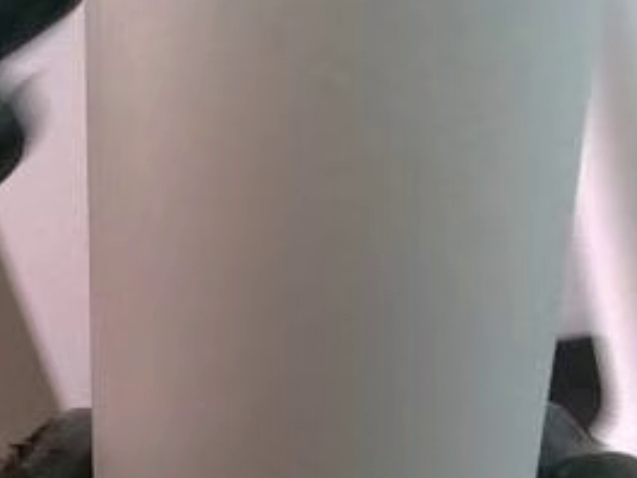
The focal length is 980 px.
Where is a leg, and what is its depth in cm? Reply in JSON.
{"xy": [329, 276], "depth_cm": 5.9}
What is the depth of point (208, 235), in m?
0.060
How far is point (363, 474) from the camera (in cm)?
6.2
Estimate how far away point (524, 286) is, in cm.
6.3
